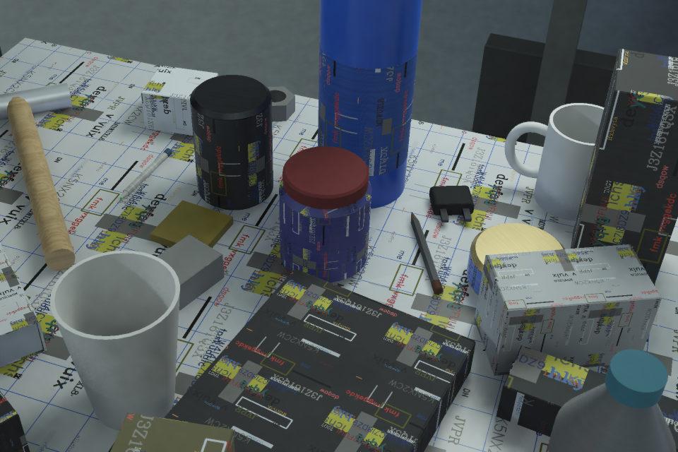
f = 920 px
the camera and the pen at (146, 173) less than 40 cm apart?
no

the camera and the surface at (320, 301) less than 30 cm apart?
no

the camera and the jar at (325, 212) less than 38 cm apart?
no

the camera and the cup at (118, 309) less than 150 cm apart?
yes

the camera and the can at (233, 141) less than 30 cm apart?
no

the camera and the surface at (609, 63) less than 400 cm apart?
yes

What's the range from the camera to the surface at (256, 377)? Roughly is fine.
68 cm

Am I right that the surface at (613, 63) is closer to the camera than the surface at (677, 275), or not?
no

